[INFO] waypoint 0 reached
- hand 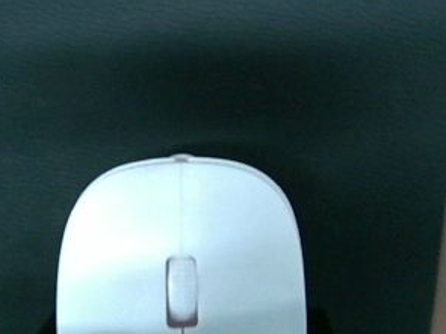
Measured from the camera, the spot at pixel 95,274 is 14 centimeters away.
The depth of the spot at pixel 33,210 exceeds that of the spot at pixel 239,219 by 4 centimeters.
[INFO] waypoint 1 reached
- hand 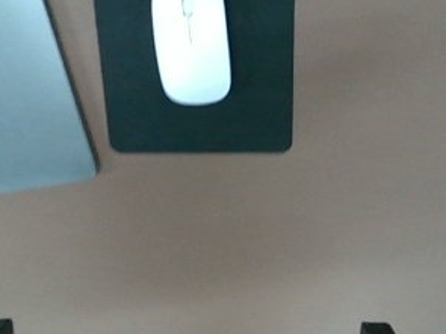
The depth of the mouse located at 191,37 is 46 centimeters.
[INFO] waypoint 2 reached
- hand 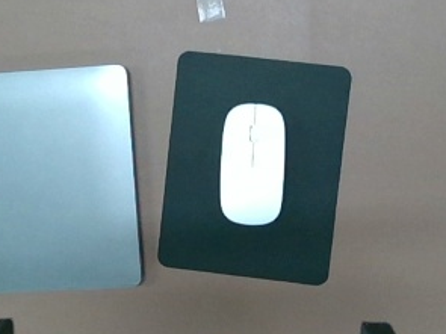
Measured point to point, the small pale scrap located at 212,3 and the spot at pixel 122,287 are 29 centimeters apart.
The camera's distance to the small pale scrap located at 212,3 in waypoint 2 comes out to 54 centimeters.
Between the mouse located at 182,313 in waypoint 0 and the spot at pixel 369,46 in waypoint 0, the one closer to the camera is the mouse located at 182,313 in waypoint 0.
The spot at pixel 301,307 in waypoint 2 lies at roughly 57 centimeters from the camera.
